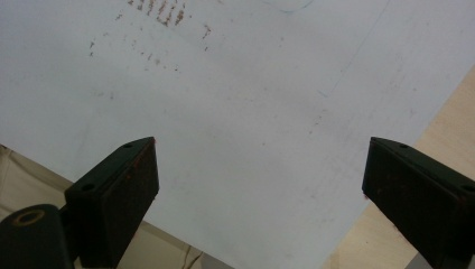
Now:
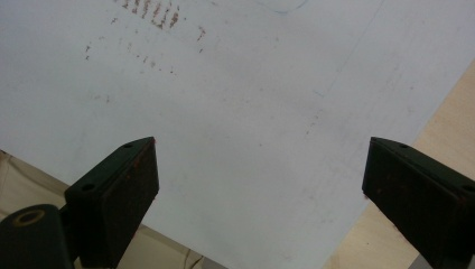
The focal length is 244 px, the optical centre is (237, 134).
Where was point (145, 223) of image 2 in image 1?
[146, 220]
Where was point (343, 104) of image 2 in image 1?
[346, 105]
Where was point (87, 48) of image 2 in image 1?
[92, 45]
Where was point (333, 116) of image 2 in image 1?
[336, 116]
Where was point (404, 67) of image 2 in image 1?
[408, 69]
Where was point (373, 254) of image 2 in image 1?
[372, 253]
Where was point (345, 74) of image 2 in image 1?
[349, 75]
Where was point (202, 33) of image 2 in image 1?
[207, 31]
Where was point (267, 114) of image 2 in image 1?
[270, 114]
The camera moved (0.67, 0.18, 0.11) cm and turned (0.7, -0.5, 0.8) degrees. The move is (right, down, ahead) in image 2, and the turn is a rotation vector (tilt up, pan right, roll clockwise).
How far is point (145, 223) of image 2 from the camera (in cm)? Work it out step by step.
In image 1: (146, 220)
Lens distortion: small
Without the rotation = (146, 220) rotated by (-0.7, 0.5, -0.8) degrees = (149, 224)
Parallax in x = 149 - 145 = 4 px, too small to triangulate
Depth by eye ≈ 32.2 cm
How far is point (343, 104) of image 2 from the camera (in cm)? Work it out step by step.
In image 1: (346, 105)
Lens distortion: small
Without the rotation = (346, 105) rotated by (-0.7, 0.5, -0.8) degrees = (348, 106)
Parallax in x = 348 - 343 = 5 px, too small to triangulate
Depth by eye ≈ 29.0 cm
